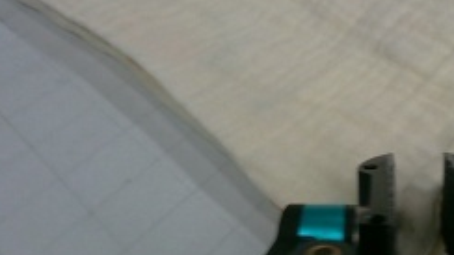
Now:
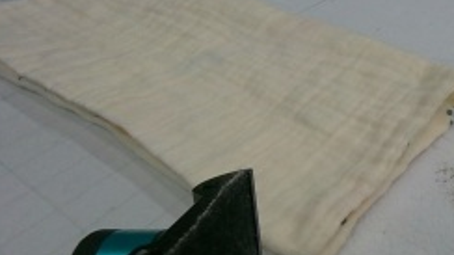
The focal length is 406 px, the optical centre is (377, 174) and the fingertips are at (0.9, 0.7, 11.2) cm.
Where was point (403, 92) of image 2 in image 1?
out of view
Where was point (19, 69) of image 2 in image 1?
out of view
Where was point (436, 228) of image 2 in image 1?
out of view
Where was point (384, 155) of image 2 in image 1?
out of view
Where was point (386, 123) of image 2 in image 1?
out of view
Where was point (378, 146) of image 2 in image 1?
out of view
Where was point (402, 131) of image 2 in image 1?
out of view
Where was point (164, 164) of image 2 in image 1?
[192, 116]
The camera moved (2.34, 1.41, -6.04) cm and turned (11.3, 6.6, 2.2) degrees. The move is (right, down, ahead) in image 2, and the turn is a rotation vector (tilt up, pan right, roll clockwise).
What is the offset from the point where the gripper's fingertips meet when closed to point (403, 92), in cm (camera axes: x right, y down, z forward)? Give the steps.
Same point in image 1: out of view, so can't triangulate
Estimated depth ~ 22.0 cm
Right of the camera = (x - centre x) * depth / focal length = (403 - 377) * 22.0 / 406 = 1.4 cm
Down from the camera = (y - centre y) * depth / focal length = (92 - 174) * 22.0 / 406 = -4.4 cm
Offset = (right, down, depth) - fingertips = (1.4, -4.4, 22.0) - (0.9, 0.7, 11.2) = (0.5, -5.1, 10.8) cm
Would the fingertips close on that exact spot? no
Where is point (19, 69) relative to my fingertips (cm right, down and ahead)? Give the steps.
Same point in image 1: out of view, so can't triangulate
Estimated depth ~ 22.6 cm
Right of the camera ~ -20.1 cm
Down from the camera ~ -5.9 cm
Offset = (right, down, depth) - fingertips = (-20.1, -5.9, 22.6) - (0.9, 0.7, 11.2) = (-21.0, -6.6, 11.4) cm
Would the fingertips close on that exact spot? no
